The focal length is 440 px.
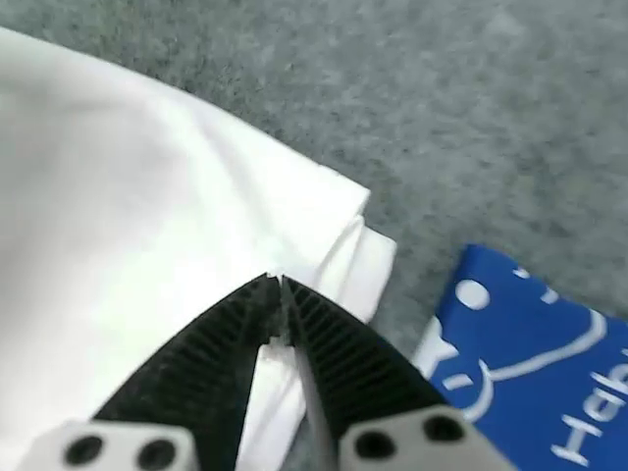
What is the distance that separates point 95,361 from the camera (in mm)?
158

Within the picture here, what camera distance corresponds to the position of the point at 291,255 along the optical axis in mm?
160

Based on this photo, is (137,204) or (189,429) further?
(137,204)

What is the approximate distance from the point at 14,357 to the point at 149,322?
48 millimetres

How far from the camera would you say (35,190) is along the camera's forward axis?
0.503ft

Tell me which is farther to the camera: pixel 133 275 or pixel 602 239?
pixel 602 239

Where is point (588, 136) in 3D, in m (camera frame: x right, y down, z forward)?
(0.117, -0.039, 0.187)

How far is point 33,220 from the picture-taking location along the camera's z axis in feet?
0.506

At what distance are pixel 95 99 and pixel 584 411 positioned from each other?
0.738ft

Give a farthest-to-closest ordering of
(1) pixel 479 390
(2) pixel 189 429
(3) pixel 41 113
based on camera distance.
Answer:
1. (1) pixel 479 390
2. (3) pixel 41 113
3. (2) pixel 189 429

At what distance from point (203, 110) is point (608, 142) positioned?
16.7 centimetres

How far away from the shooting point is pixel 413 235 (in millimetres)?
183

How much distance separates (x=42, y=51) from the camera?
0.150 meters

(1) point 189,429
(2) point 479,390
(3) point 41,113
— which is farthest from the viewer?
(2) point 479,390

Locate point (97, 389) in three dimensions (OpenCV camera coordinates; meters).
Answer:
(-0.074, 0.056, 0.156)

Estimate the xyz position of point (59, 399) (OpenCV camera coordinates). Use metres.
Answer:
(-0.087, 0.059, 0.156)

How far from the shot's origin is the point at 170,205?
160 millimetres

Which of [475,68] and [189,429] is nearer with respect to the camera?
[189,429]

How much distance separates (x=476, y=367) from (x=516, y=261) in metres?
0.049

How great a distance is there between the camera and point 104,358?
15.8 cm

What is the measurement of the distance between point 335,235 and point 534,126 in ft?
0.317

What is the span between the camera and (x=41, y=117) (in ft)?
0.499

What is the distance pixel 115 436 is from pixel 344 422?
0.040 metres
